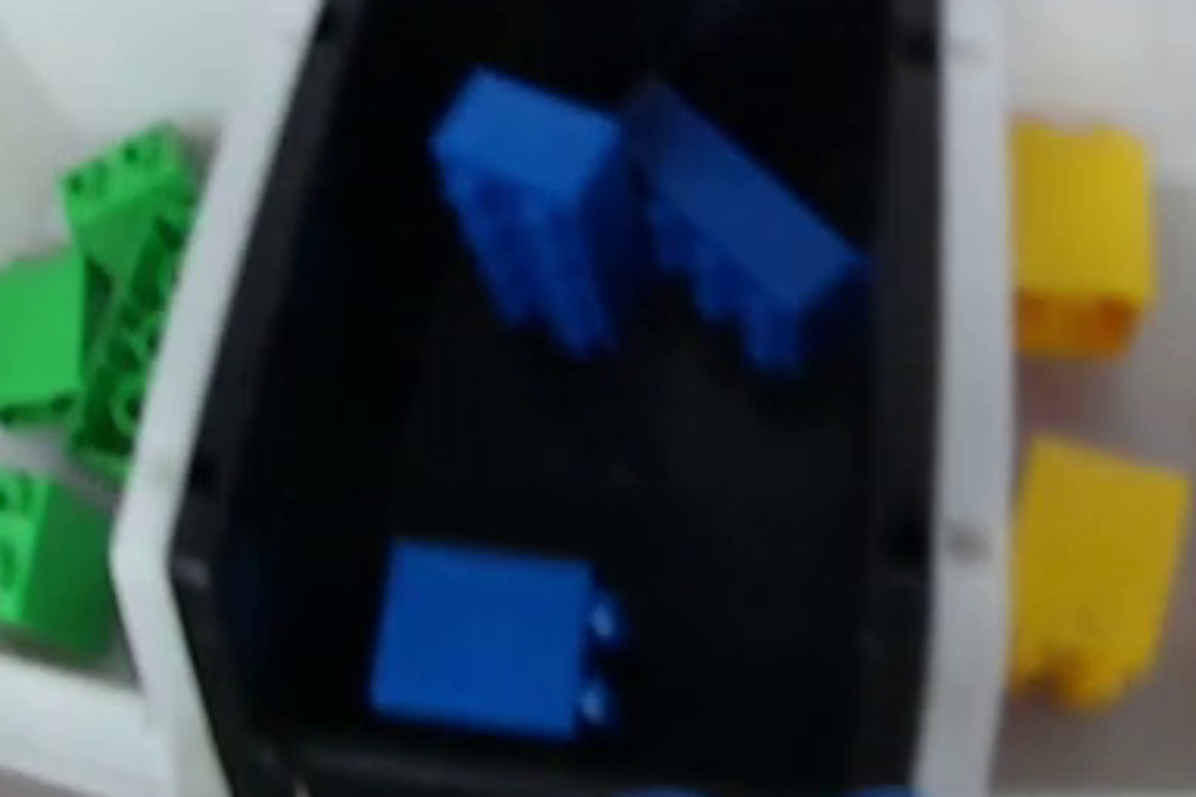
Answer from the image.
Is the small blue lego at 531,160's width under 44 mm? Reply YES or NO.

YES

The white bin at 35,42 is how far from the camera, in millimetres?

285

